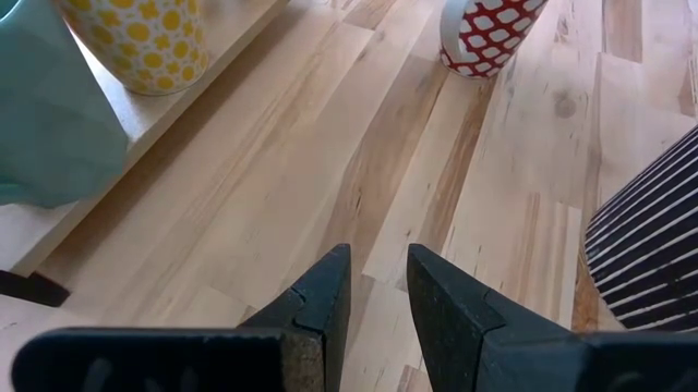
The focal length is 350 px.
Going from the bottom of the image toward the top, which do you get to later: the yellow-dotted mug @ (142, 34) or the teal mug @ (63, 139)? the yellow-dotted mug
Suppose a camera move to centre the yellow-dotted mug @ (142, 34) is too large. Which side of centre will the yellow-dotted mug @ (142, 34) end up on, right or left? right
